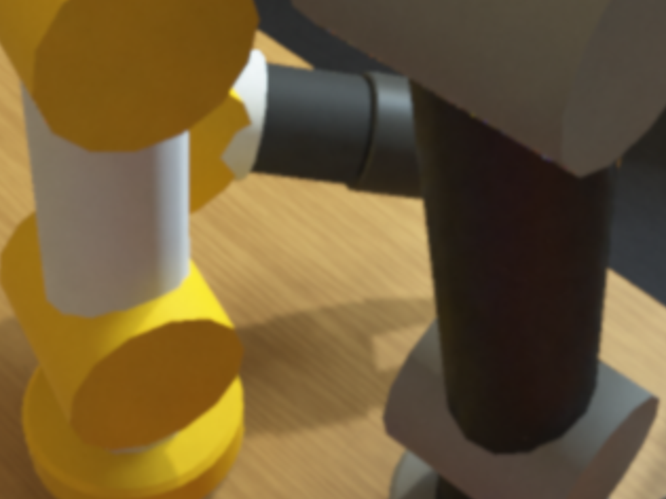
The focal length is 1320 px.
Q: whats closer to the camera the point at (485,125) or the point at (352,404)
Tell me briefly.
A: The point at (485,125) is closest.
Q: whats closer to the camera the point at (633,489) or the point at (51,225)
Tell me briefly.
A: The point at (51,225) is closest.
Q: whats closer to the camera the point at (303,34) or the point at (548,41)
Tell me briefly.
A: The point at (548,41) is closest.
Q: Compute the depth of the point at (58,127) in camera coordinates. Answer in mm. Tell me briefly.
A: Estimated at 545 mm.
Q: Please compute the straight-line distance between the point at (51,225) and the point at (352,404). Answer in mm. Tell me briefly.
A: About 273 mm, straight-line.
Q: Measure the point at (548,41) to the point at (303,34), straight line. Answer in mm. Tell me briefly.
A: roughly 2111 mm
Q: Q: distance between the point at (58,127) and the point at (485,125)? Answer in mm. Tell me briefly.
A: Estimated: 202 mm.
